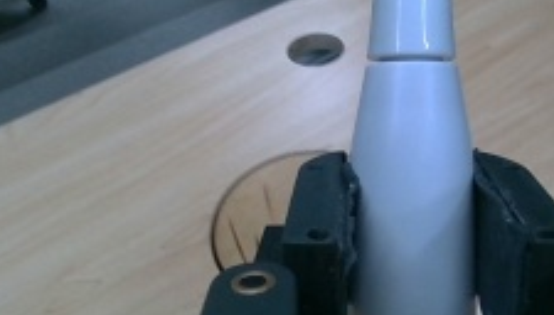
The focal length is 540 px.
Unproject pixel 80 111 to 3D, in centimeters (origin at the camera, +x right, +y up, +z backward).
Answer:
(-15.2, 3.5, -44.4)

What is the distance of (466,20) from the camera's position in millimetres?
466

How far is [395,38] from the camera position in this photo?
9.2 centimetres

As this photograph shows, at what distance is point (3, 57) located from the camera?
1.705m

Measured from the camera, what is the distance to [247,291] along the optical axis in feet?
0.227

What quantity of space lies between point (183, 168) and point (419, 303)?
1.016 feet

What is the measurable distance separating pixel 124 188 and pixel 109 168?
0.95 inches

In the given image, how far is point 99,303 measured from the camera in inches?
12.52

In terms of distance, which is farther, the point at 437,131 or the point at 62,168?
the point at 62,168

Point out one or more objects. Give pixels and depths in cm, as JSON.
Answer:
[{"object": "thick handle", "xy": [409, 242], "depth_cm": 8.8}]

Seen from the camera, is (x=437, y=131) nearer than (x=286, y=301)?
No

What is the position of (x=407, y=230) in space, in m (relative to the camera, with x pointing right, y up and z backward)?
(0.022, -0.012, -0.088)

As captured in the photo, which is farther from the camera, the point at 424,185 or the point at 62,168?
the point at 62,168

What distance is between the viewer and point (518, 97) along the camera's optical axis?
387mm

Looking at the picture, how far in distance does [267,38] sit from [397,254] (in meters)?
0.418

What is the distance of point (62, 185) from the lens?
0.390 metres

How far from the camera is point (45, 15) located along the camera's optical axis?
1849 mm
